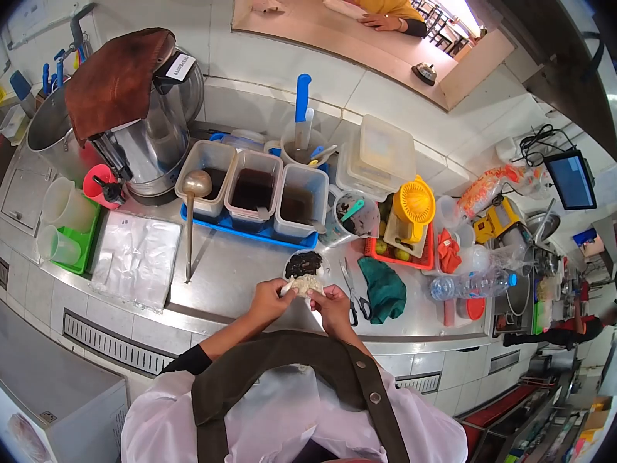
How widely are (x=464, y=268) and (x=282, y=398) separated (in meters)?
0.690

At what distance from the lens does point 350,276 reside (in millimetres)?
670

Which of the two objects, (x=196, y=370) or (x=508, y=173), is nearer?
(x=196, y=370)

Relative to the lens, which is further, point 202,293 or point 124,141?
point 202,293

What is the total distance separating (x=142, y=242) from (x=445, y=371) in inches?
88.25

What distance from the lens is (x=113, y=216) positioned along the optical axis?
502 mm

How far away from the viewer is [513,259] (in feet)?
1.614

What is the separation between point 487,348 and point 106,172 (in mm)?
3159

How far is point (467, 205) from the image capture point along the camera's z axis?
2.321 feet

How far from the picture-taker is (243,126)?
0.727m

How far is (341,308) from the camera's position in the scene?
18.19 inches

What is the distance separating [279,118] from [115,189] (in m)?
0.469

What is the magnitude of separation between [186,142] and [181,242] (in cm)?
25.4

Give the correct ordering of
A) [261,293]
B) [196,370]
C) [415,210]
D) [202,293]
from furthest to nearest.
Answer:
[415,210], [202,293], [261,293], [196,370]

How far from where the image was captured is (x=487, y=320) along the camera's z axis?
2.589 ft

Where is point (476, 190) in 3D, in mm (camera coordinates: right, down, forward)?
(594, -146, 680)

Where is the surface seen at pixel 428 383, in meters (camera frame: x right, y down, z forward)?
(1.017, 1.280, 1.515)

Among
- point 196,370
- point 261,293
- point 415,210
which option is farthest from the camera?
point 415,210

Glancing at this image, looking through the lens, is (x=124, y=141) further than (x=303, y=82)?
No

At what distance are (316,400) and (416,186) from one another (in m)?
0.599

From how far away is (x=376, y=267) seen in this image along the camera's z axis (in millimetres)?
686

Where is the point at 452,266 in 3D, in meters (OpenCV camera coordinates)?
(0.467, 0.111, 0.667)

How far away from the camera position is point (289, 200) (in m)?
0.603
